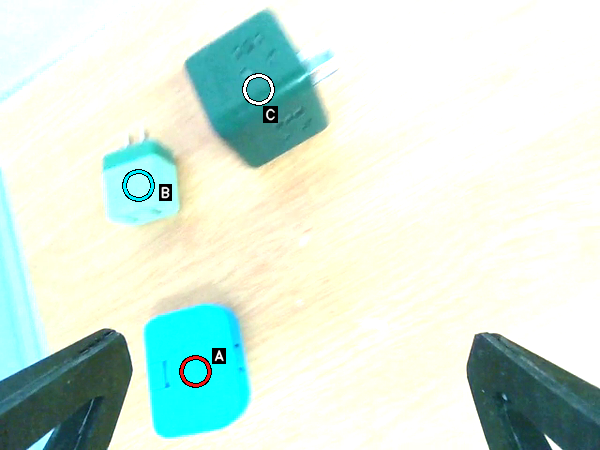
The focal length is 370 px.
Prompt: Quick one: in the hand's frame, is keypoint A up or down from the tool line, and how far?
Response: I'd say 0.084 m down.

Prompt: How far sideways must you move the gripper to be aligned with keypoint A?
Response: Roughly 0.056 m to the left.

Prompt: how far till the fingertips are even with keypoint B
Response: Close to 0.139 m.

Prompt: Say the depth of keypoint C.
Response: 0.178 m.

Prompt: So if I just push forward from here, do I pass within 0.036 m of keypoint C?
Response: no

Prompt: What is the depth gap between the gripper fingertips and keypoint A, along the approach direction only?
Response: Still 0.068 m.

